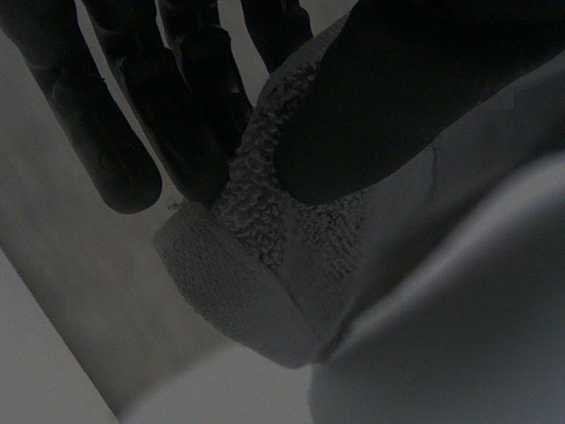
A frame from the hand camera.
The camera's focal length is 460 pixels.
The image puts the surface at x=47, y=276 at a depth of 23.3 inches.
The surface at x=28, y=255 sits 23.1 inches from the camera.
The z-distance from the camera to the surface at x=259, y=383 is 22.0 inches.
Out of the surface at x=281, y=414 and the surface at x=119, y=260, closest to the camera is the surface at x=281, y=414.
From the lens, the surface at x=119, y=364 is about 24.0 inches away.
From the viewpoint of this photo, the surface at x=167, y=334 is 24.2 inches away.
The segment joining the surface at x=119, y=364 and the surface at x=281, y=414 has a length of 10.3 inches.
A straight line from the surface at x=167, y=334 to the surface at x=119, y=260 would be 4.7 inches long.
